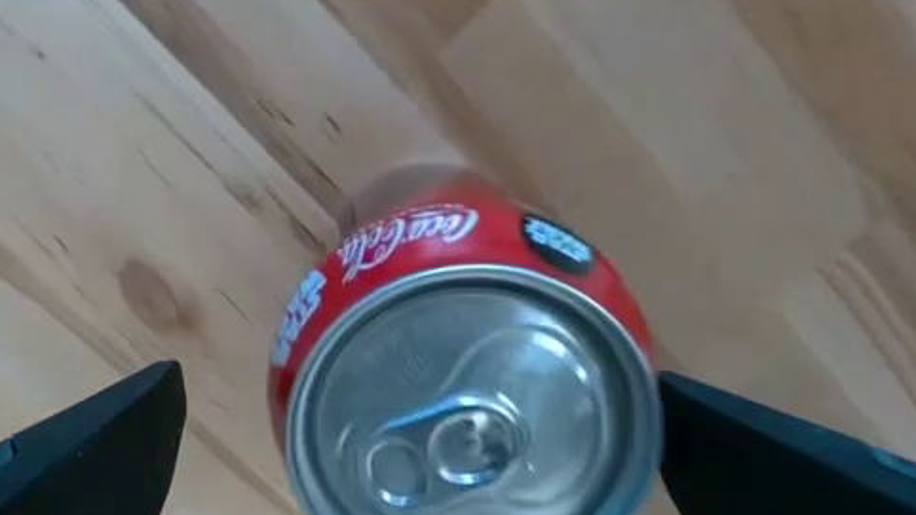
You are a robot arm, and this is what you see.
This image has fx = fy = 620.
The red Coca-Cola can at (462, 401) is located 21 millimetres from the end effector's fingertips.
